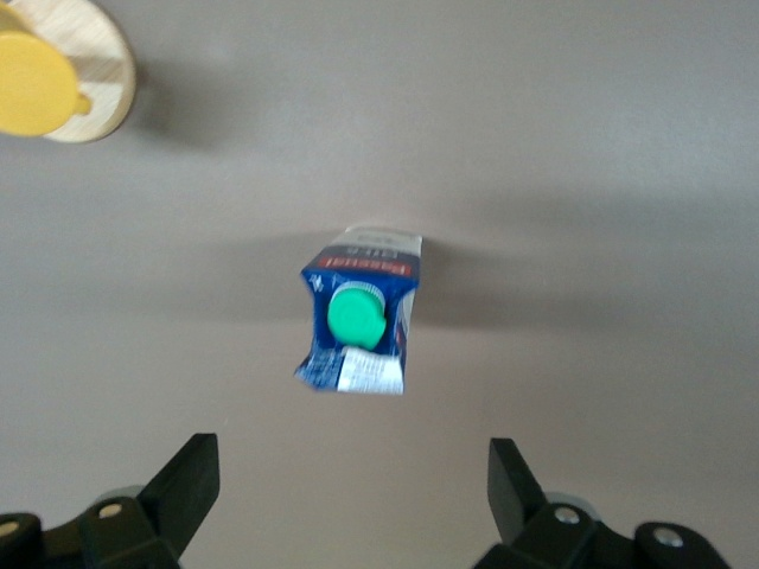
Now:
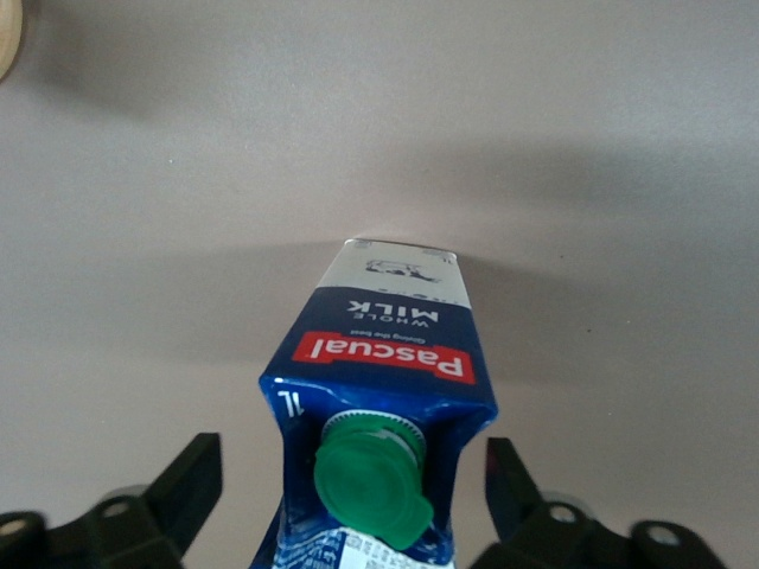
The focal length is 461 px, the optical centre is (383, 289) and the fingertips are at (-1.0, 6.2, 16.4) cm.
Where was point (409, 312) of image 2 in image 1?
[381, 253]
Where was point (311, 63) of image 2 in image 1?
[321, 112]
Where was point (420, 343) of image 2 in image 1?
[384, 264]
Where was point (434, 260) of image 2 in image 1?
[404, 236]
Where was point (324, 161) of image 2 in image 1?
[330, 176]
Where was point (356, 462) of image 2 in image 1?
[348, 306]
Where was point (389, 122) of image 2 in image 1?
[373, 150]
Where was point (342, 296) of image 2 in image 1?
[343, 247]
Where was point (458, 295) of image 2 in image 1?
[413, 252]
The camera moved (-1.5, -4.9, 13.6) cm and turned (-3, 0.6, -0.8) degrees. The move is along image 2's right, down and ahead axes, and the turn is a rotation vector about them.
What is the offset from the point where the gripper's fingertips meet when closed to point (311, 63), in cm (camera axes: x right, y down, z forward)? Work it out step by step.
Same point in image 1: (321, 112)
Lens distortion: small
With the camera's turn undone = (321, 112) rotated by (3, -0.6, 0.8) degrees = (317, 83)
Disparity in y = 83 − 63 = 20 px
Pixels from centre = 83 − 289 = -206 px
Depth = (focal length × move down − pixels from centre × move ahead) / disparity = (461 × (-4.9) − (-206) × 13.6) / 20 = (-2258.9 − (-2801.6)) / 20 = 542.7 / 20 = 27.1 cm
Right of the camera ≈ -4.2 cm
Down from the camera ≈ -13.4 cm
From the fingertips = (right, down, depth) − fingertips = (-4.2, -13.4, 27.1) − (-1.0, 6.2, 16.4) = (-3.2, -19.6, 10.7) cm
Would the fingertips close on that exact spot? no
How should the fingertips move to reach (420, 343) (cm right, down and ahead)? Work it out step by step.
Same point in image 1: (384, 264)
Lens distortion: small
With the camera's turn undone = (384, 264) rotated by (3, -0.6, 0.8) degrees = (380, 240)
Disparity in y = 240 − 343 = -103 px
Pixels from centre = 240 − 289 = -49 px
Depth = (focal length × move down − pixels from centre × move ahead) / disparity = (461 × (-4.9) − (-49) × 13.6) / (-103) = (-2258.9 − (-666.4)) / (-103) = -1592.5 / (-103) = 15.5 cm
Right of the camera = (x − centre x) × depth / focal length = (420 − 383) × 15.5 / 461 = 1.2 cm
Down from the camera = (y − centre y) × depth / focal length = (343 − 289) × 15.5 / 461 = 1.8 cm
From the fingertips = (right, down, depth) − fingertips = (1.2, 1.8, 15.5) − (-1.0, 6.2, 16.4) = (2.2, -4.4, -0.9) cm
Would the fingertips close on that exact spot? no
